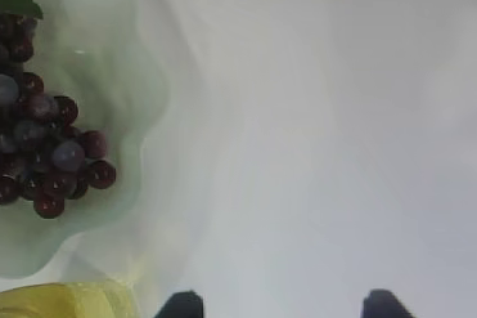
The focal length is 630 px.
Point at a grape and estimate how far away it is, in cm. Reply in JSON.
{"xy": [0, 86], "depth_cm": 36.2}
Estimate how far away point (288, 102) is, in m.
0.45
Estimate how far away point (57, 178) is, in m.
0.38
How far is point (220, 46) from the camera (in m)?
0.46
